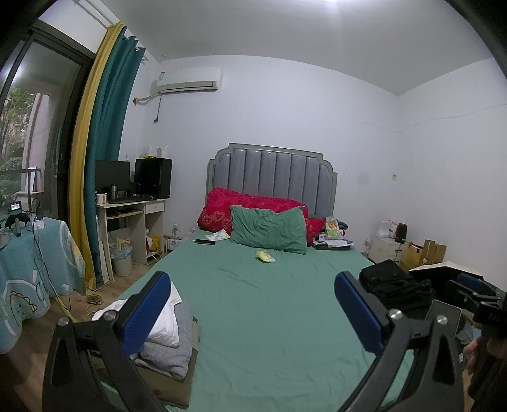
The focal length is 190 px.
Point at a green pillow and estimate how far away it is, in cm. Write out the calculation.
Location: (256, 228)
Opposite edges: (232, 229), (306, 230)
Size in the image = sqrt((306 - 232)^2 + (230 - 229)^2) = 74 px
Real size: about 64.0 cm
Distance from the camera = focal length * real size / size in the image = 190 * 64.0 / 74 = 164.3 cm
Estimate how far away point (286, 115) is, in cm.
213.1
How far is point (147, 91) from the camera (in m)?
2.029
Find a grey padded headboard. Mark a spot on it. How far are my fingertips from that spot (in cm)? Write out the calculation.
Where the fingertips would meet: at (251, 266), depth: about 13.1 cm
Grey padded headboard: at (252, 169), depth: about 219.4 cm
Forward = object depth - fingertip depth = 219.4 - 13.1 = 206.3 cm
Right of the fingertips: about 1.0 cm
Down from the fingertips: about -57.3 cm
Straight-line distance = sqrt(forward^2 + right^2 + down^2) = sqrt(206.3^2 + 1.0^2 + (-57.3)^2) = 214.1 cm
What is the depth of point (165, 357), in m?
0.338
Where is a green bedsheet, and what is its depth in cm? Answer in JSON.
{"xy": [279, 345], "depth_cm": 55.2}
